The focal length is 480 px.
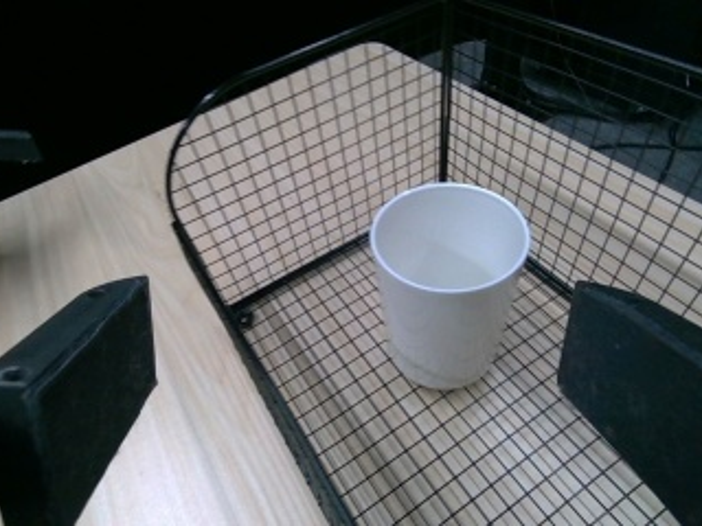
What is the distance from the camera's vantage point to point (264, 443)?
284 millimetres

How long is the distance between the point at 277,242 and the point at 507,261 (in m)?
0.20

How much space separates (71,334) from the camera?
2.57 inches

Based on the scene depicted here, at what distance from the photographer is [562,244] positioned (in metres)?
0.34

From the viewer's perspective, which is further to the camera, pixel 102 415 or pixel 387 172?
pixel 387 172

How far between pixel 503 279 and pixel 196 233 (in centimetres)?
28.9

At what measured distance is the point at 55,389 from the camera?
0.06 m

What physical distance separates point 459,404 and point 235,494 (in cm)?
13.9

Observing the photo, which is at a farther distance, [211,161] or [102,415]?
[211,161]

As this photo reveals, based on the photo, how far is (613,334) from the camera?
85 mm

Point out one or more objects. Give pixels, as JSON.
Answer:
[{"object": "basket wall", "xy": [306, 176]}, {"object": "cup", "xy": [448, 283]}]

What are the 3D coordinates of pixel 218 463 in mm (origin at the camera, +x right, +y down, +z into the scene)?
(-79, 120, 278)

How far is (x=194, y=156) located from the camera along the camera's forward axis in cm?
49.1

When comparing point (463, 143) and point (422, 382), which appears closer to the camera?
point (422, 382)

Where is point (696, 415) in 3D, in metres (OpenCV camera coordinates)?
(0.048, 0.021, 0.070)

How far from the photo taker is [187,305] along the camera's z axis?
1.181 feet

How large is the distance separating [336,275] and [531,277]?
0.14 m

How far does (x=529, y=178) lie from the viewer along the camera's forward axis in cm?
40.7
